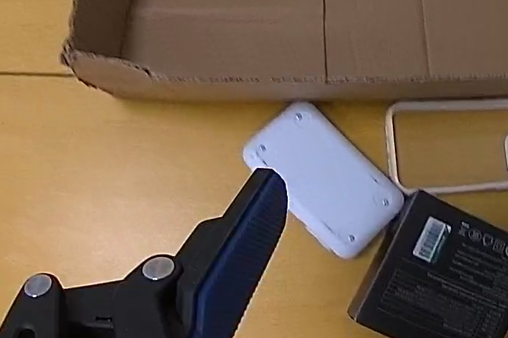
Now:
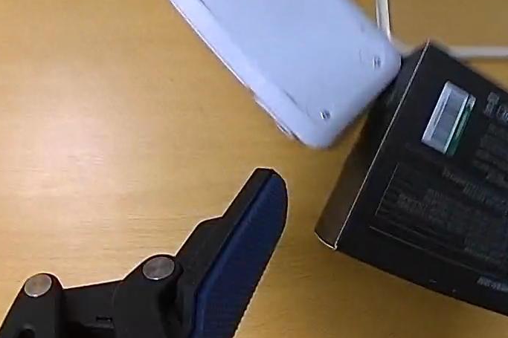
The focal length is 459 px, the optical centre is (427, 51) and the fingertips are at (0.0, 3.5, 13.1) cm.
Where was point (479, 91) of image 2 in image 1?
[454, 221]
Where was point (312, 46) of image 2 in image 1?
[340, 193]
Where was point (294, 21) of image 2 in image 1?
[329, 177]
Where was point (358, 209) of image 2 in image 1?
[370, 297]
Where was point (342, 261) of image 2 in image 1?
[363, 332]
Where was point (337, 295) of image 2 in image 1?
out of view
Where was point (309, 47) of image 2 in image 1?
[338, 194]
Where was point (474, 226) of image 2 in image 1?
[451, 310]
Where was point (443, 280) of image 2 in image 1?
out of view
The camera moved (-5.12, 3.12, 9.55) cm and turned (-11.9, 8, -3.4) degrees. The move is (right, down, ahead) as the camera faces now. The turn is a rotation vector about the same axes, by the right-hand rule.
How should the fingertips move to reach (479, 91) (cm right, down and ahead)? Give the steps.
In image 1: (454, 221)
Lens distortion: small
With the camera's turn undone = (454, 221) rotated by (11.9, -8, 3.4) degrees = (383, 119)
Shift in x = 383 - 479 = -96 px
Pixels from centre = 383 - 427 = -44 px
Depth = (focal length * move right - pixels from centre * move ahead) / shift = (459 * (-5.12) - (-44) * 9.55) / (-96) = (-2350.08 - (-420.2)) / (-96) = -1929.88 / (-96) = 20.1 cm
Right of the camera = (x - centre x) * depth / focal length = (479 - 427) * 20.1 / 459 = 2.3 cm
Down from the camera = (y - centre y) * depth / focal length = (91 - 51) * 20.1 / 459 = 1.8 cm
Offset = (right, down, depth) - fingertips = (2.3, 1.8, 20.1) - (0.0, 3.5, 13.1) = (2.3, -1.7, 7.0) cm
Would the fingertips close on that exact spot? no
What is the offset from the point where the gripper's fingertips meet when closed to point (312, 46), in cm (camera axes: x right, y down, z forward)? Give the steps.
In image 1: (340, 193)
Lens distortion: too large to triangulate
Estimated depth ≈ 19.5 cm
Right of the camera = (x - centre x) * depth / focal length = (312 - 427) * 19.5 / 459 = -4.9 cm
Down from the camera = (y - centre y) * depth / focal length = (46 - 51) * 19.5 / 459 = -0.2 cm
Offset = (right, down, depth) - fingertips = (-4.9, -0.2, 19.5) - (0.0, 3.5, 13.1) = (-4.9, -3.7, 6.4) cm
Would the fingertips close on that exact spot? no
